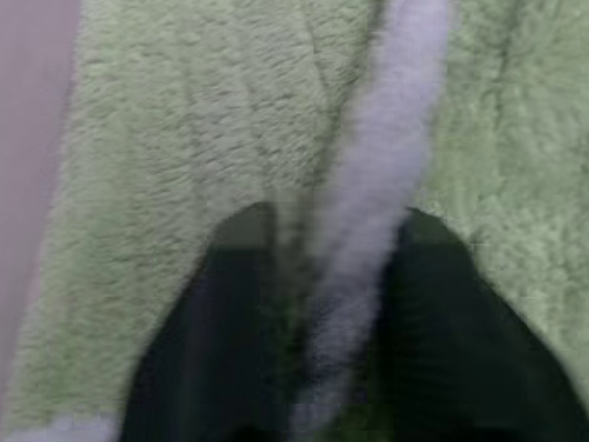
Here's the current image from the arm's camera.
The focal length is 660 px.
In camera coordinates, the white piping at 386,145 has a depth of 9cm.
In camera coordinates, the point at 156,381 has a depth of 7cm.
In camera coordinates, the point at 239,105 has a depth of 11cm.
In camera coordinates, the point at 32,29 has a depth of 14cm.
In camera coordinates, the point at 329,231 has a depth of 9cm.
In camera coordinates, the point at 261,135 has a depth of 10cm.
